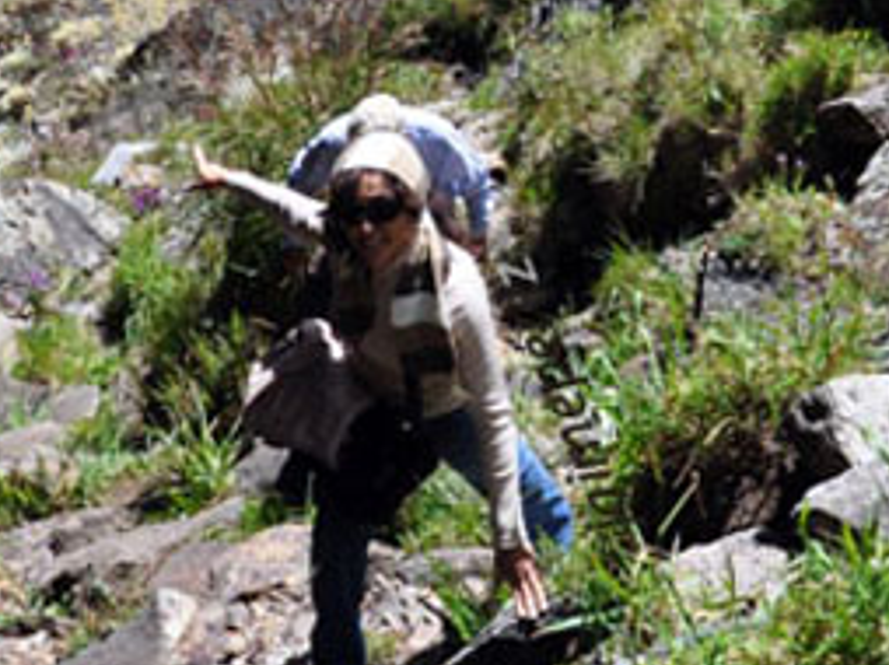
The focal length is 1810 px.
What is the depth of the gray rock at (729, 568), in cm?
374.1
